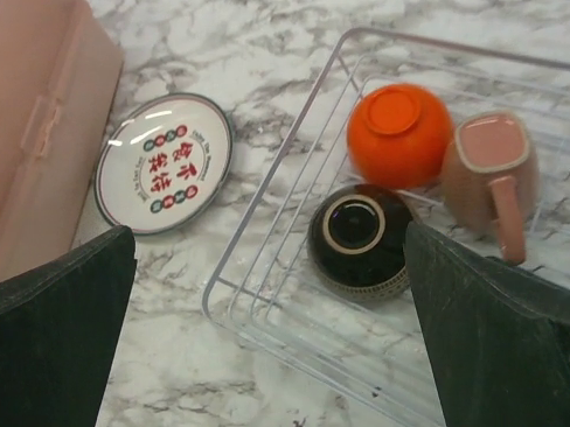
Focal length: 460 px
**Question:** Is it false that the orange bowl at 398,132 sits left of the photo's centre?
**Answer:** Yes

**Question:** Starting from the centre of the picture, which direction leads toward the white plate at 162,166, left or right?
**Answer:** Left

